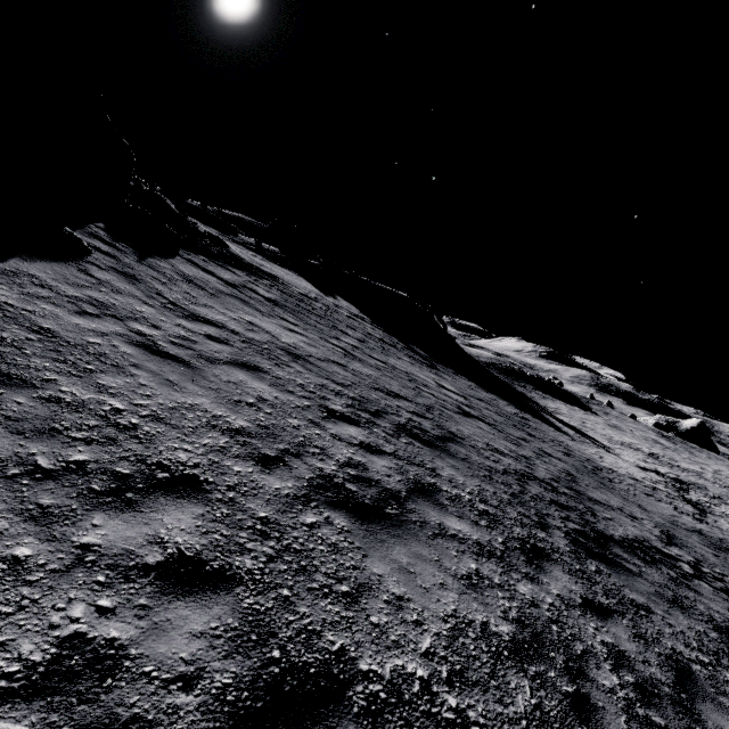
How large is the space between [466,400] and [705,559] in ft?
30.4

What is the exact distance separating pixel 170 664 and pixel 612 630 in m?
5.81

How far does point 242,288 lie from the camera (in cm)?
1438

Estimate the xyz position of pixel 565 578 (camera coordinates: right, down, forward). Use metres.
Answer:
(3.24, 3.44, 5.87)

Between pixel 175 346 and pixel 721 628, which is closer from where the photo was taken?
pixel 175 346

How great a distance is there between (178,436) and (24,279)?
4453 mm

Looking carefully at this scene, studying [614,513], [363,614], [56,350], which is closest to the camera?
[363,614]

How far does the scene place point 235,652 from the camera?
2516 millimetres

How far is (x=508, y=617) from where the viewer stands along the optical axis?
168 inches

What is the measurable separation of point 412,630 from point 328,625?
0.91 meters

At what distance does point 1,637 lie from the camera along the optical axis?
6.59 feet

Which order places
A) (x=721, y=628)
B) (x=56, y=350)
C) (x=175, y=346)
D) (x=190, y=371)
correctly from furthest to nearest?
1. (x=721, y=628)
2. (x=175, y=346)
3. (x=190, y=371)
4. (x=56, y=350)

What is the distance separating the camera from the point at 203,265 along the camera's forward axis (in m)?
14.4

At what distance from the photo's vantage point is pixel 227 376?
6.53 meters

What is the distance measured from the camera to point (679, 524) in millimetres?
14195

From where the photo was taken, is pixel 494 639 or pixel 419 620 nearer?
pixel 419 620

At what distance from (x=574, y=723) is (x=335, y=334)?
537 inches

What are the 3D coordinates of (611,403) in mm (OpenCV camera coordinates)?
(48417, 7715, 71562)

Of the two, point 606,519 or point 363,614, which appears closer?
point 363,614

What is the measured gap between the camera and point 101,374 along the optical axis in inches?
185

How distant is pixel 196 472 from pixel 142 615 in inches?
63.6

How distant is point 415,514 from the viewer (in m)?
5.38

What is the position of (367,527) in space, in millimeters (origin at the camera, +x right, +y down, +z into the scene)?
(35, 2025, 4516)
